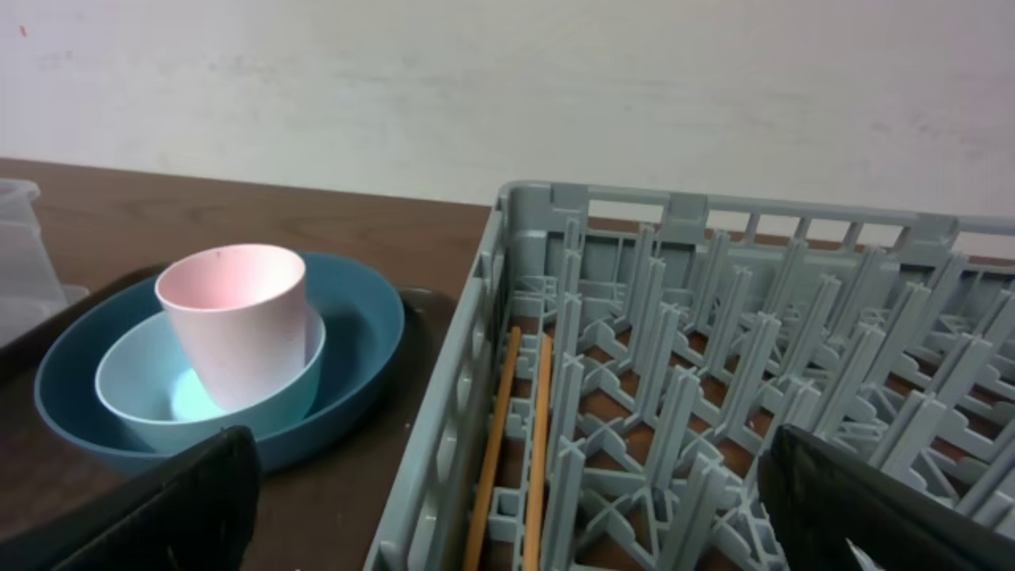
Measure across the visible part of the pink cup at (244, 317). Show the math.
True span ≈ 6.8 cm
Endpoints: (184, 348), (304, 287)
Span in pixels = √((304 − 184)² + (348 − 287)²) = 135 px
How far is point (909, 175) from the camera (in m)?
0.53
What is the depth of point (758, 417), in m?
0.33
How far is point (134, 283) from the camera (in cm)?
42.8
